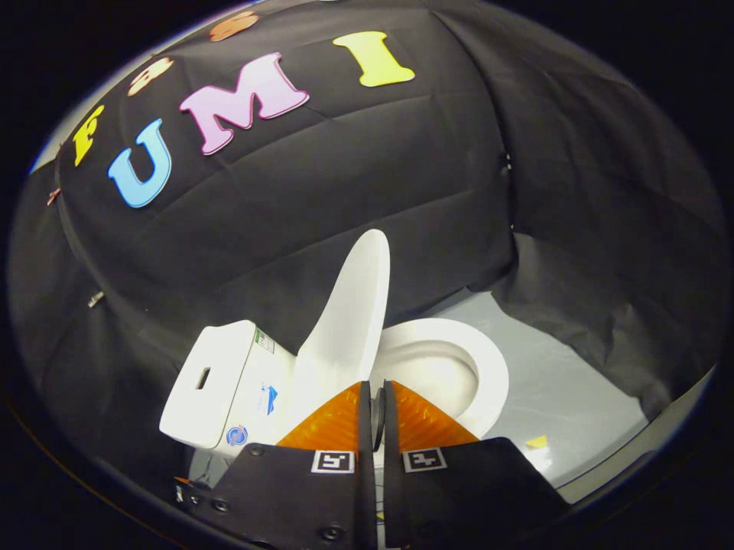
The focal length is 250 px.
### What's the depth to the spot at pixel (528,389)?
75.2 cm.

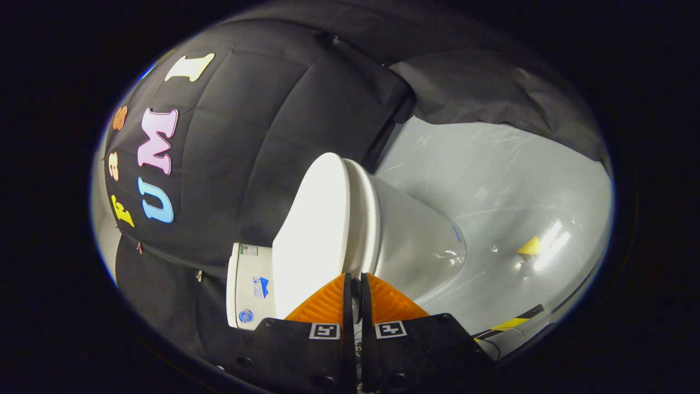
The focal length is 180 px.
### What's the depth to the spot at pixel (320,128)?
74.7 cm.

